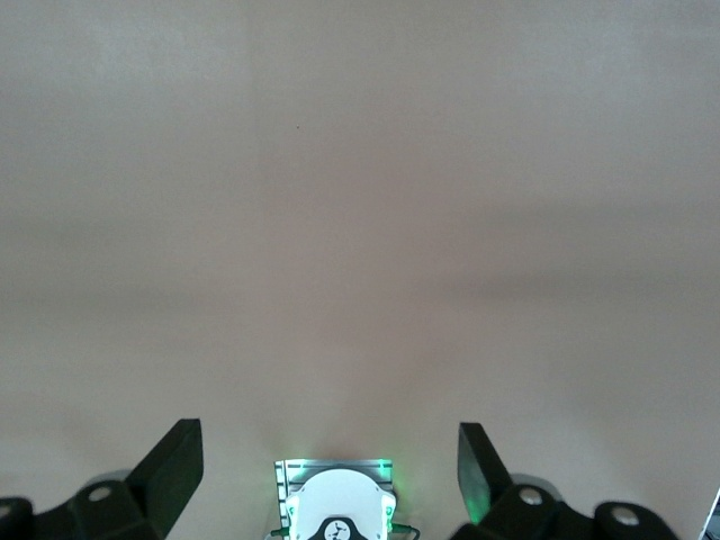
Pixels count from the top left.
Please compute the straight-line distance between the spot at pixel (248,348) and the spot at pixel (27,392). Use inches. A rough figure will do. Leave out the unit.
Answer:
14
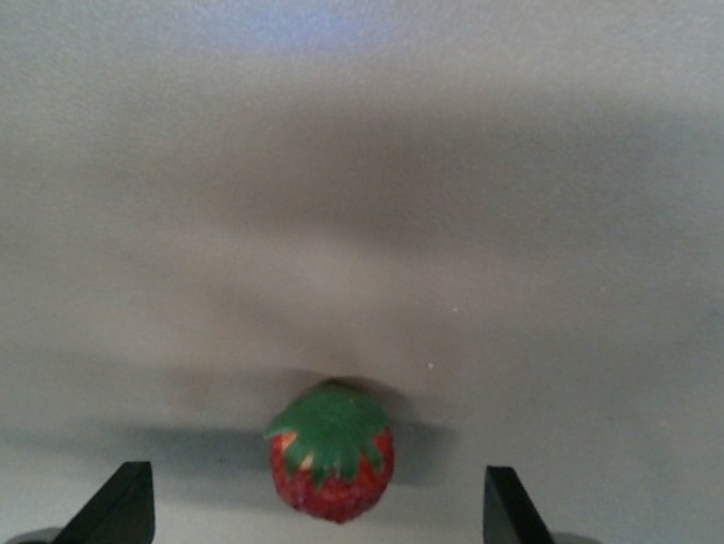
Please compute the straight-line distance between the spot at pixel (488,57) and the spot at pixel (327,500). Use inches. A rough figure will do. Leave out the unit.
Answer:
4
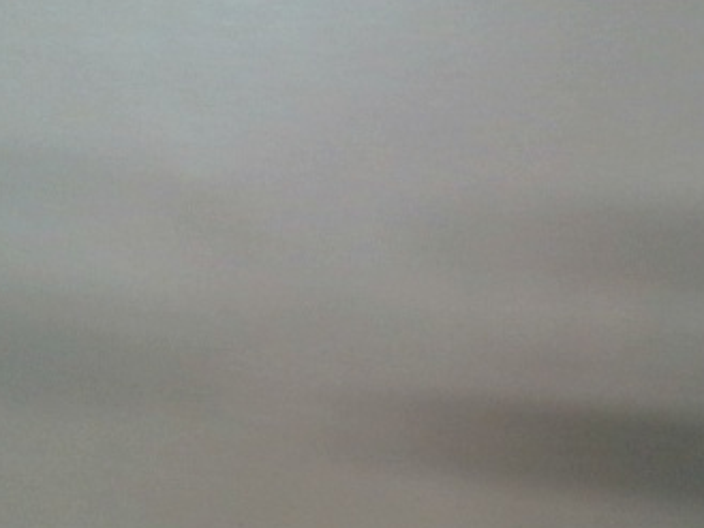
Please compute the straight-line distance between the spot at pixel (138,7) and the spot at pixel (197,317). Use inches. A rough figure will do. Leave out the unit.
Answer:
5
